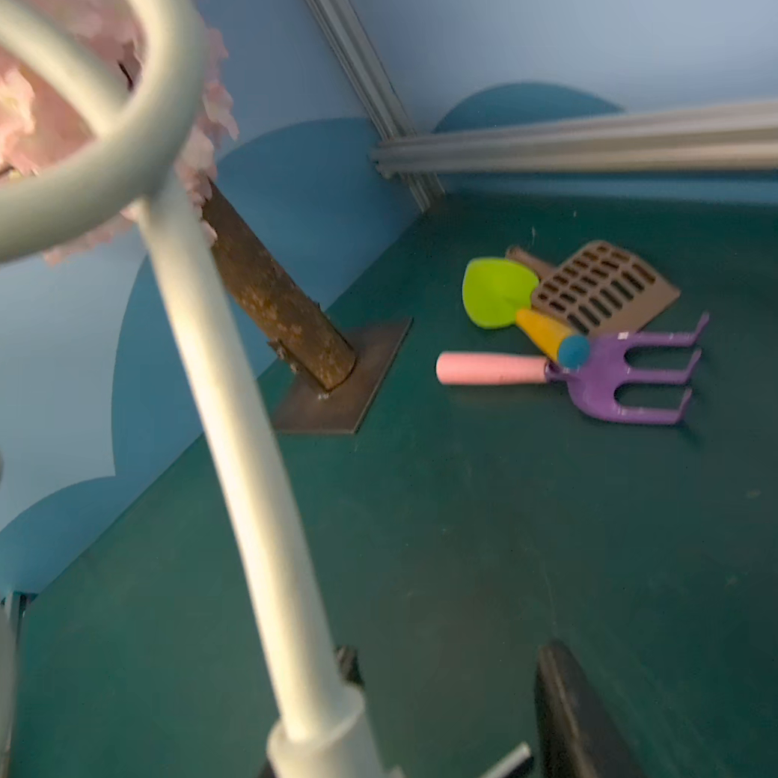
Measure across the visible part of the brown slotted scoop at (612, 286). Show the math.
Actual span ≈ 10.8 cm
Edge pixels: (532, 292), (669, 283)
Span in pixels = √((669 − 532)² + (292 − 283)²) = 137 px
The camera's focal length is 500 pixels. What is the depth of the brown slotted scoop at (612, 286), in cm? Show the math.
Depth = focal length × actual span ÷ span in pixels = 500 × 10.8 ÷ 137 = 39.4 cm
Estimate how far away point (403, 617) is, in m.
0.327
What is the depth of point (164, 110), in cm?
5.5
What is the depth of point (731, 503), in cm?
27.3
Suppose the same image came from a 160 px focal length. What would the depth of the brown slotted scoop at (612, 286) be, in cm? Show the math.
Depth = focal length × actual span ÷ span in pixels = 160 × 10.8 ÷ 137 = 12.6 cm
